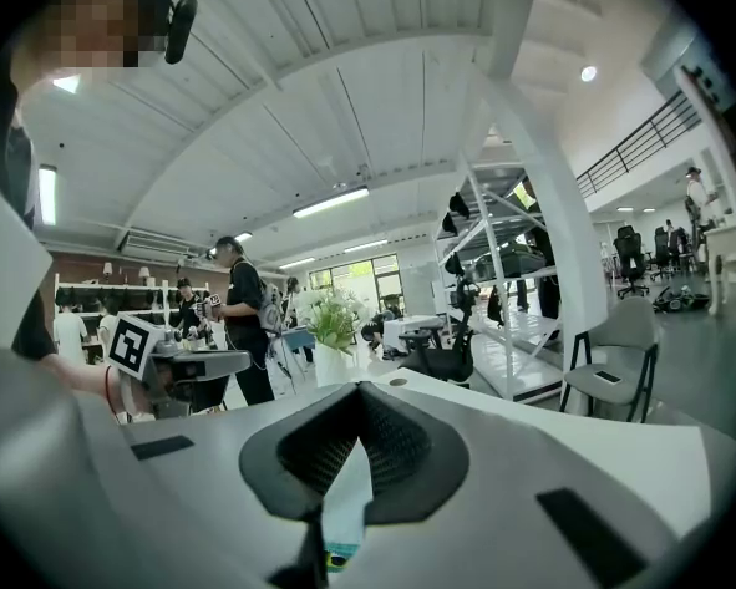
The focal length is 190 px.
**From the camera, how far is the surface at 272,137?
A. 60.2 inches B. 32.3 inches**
A

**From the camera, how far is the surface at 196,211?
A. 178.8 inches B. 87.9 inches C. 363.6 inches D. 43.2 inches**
B

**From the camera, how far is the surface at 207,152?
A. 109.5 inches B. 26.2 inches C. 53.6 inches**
C

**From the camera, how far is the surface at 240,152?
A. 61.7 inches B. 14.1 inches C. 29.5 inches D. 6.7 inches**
A

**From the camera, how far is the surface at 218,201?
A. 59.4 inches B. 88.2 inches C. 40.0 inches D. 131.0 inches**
B

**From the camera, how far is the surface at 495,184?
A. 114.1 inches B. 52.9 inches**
B

